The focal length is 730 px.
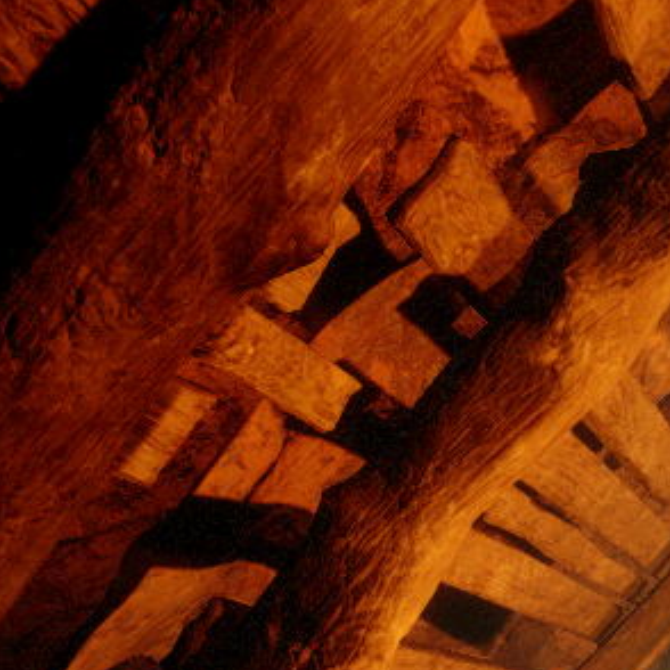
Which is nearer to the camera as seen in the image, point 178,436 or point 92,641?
point 178,436

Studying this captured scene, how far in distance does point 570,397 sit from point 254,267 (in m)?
0.99

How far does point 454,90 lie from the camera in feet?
6.57

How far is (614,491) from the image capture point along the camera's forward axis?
3.16m

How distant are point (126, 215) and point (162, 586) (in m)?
2.08

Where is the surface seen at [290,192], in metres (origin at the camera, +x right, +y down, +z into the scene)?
(-0.06, -0.21, 1.06)

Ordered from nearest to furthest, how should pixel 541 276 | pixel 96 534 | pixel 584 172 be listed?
pixel 541 276 < pixel 584 172 < pixel 96 534

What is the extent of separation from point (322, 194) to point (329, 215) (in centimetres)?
5

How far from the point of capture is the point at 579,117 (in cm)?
236

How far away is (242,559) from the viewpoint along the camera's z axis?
3.23m

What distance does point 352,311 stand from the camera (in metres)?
2.49

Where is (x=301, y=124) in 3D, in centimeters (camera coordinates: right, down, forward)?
(-5, -30, 103)

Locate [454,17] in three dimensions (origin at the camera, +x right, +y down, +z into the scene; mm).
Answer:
(179, -478, 1103)

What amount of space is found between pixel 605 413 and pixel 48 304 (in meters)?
2.22

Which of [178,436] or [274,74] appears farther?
[178,436]

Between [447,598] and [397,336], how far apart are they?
7.66 ft

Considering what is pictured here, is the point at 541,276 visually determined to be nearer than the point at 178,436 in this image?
No

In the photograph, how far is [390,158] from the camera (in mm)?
2060

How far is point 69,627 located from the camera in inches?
95.9

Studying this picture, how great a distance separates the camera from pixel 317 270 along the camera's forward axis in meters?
1.56

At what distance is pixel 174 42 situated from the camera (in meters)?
0.98

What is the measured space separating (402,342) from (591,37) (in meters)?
1.20

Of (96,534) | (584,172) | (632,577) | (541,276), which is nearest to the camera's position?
(541,276)
